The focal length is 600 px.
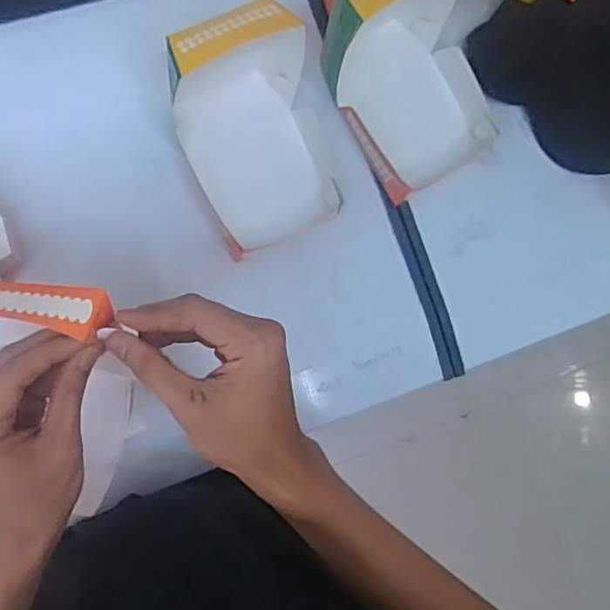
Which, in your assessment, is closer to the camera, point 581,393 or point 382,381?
point 382,381

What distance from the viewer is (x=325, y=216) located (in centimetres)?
57.4

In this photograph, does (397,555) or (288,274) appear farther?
(288,274)

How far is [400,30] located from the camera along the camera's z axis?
1.960ft

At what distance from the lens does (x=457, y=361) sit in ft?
2.04

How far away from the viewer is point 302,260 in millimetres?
577

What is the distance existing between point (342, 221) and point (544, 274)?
228mm

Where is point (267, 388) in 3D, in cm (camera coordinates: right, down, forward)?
(-2.2, 4.7, 33.6)

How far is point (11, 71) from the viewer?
20.74 inches

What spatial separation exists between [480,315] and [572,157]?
0.18 meters

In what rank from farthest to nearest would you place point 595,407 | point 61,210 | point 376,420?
point 376,420 > point 595,407 > point 61,210

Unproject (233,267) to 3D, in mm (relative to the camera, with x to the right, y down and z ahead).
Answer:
(-69, -35, 566)

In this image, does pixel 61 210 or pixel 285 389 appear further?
pixel 61 210

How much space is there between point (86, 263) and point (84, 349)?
8.75 inches

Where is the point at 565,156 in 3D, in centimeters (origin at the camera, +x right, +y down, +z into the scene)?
(24.9, -14.4, 63.5)

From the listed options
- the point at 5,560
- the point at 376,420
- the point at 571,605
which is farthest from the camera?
the point at 376,420

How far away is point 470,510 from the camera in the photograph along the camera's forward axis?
6.726ft

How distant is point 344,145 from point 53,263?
294 millimetres

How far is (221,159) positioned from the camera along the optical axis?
55.7cm

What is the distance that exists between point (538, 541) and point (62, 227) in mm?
1624

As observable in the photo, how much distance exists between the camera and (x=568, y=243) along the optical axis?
2.155 feet

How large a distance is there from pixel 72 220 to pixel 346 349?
0.29 m

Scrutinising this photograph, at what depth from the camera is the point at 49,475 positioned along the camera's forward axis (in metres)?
0.33
